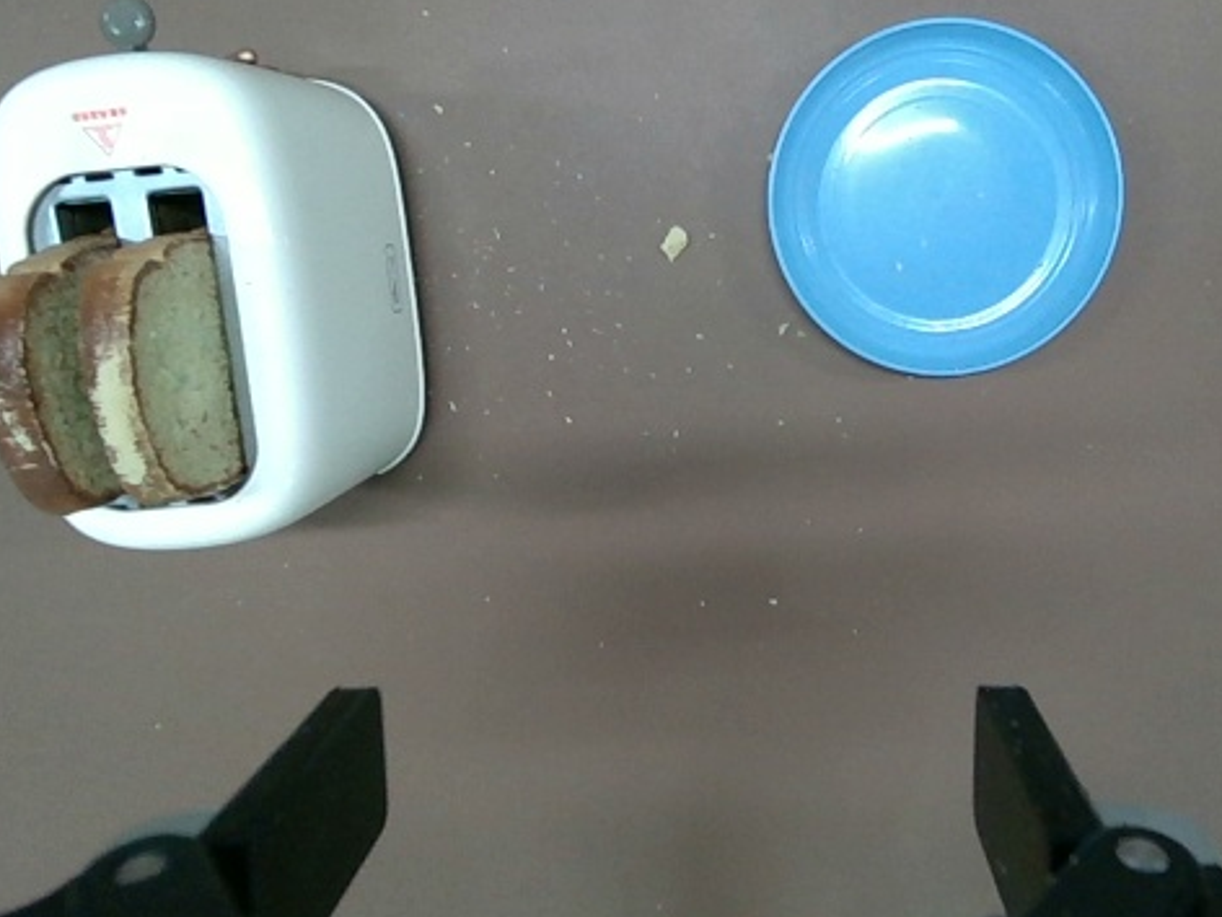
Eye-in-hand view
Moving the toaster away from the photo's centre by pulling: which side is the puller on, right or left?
left
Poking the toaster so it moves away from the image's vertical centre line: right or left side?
right
